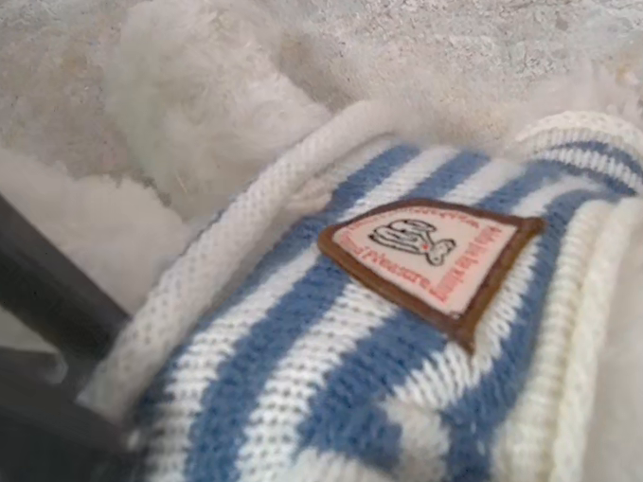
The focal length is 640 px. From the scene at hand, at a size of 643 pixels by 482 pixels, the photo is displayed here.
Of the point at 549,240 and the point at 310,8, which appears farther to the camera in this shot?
the point at 310,8

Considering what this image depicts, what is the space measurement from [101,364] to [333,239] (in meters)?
0.043

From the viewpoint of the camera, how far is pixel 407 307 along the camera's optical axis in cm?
10.0

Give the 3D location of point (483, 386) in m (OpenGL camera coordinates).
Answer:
(0.023, -0.019, -0.095)

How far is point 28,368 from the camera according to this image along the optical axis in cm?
8.2

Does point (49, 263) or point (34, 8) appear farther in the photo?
point (34, 8)

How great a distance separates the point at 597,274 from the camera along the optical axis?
0.341 feet

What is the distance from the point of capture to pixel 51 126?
29.6cm

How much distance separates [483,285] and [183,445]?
5.0 centimetres

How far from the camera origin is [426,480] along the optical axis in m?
0.089

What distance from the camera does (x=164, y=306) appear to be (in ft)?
0.334

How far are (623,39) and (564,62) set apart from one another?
2.4 centimetres

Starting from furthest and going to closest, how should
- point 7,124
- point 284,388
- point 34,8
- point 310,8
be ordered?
point 34,8
point 7,124
point 310,8
point 284,388

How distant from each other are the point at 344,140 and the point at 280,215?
0.030m

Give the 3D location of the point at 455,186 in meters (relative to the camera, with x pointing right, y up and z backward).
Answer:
(0.028, 0.011, -0.135)

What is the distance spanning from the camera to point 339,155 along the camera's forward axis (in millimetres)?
146

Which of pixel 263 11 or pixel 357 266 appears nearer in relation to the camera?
pixel 357 266

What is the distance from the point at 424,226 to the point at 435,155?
38 mm

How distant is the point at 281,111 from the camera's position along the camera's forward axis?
0.190m

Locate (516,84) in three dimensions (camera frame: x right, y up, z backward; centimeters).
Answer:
(7.5, 5.6, -24.2)

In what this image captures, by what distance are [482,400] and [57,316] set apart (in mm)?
63

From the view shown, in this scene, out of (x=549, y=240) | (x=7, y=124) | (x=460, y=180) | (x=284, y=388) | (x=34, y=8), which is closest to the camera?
(x=284, y=388)

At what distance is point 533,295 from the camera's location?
10.3 cm
